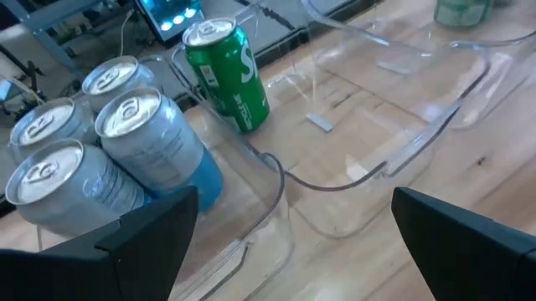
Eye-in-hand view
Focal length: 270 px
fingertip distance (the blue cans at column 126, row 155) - 15.0 cm.
